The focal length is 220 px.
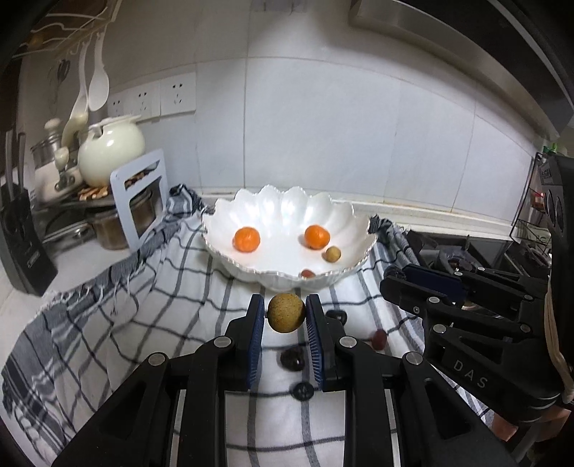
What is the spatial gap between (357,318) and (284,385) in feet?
0.444

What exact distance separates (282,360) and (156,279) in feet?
0.758

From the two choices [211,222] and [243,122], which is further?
[243,122]

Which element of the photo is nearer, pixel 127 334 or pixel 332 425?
pixel 332 425

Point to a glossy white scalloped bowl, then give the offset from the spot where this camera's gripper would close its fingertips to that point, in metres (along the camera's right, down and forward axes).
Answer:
[283, 205], offset (-0.002, -0.117, 0.338)

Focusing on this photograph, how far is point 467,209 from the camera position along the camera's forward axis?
51.5 centimetres

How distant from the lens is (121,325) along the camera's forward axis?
21.8 cm

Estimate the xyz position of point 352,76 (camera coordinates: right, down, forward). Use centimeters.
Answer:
(14.1, -34.7, 34.4)

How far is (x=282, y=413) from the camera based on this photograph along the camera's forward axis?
0.565 feet

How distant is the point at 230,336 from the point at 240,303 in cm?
21.8

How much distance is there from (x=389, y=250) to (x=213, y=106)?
0.466m

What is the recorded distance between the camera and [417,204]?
1.685 feet

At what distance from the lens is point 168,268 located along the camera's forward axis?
1.078 feet

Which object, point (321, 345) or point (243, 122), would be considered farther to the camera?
point (243, 122)

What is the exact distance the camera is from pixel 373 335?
0.826ft

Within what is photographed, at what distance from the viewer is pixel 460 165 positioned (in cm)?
43.8

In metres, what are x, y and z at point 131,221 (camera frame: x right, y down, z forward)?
(-0.266, -0.038, 0.314)

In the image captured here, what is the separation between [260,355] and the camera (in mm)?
226
